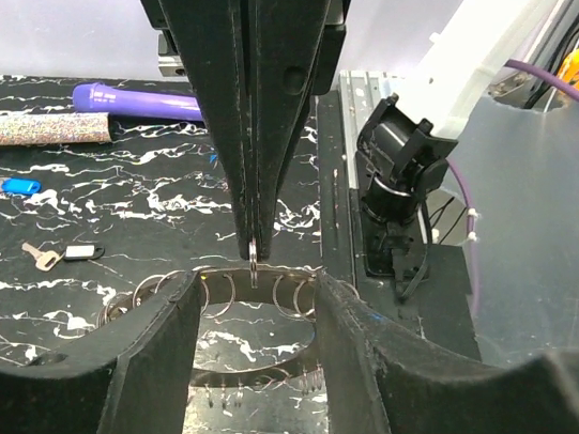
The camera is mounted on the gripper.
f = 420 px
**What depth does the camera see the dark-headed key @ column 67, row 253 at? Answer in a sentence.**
It's about 0.454 m away.

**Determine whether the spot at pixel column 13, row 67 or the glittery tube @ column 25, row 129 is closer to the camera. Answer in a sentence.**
The glittery tube @ column 25, row 129 sits closer.

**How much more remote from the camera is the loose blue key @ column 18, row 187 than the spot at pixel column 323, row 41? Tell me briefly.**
Around 0.351 m, I think.

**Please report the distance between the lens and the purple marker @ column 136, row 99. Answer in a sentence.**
Its depth is about 0.586 m.

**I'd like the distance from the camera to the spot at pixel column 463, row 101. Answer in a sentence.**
It's roughly 0.382 m from the lens.

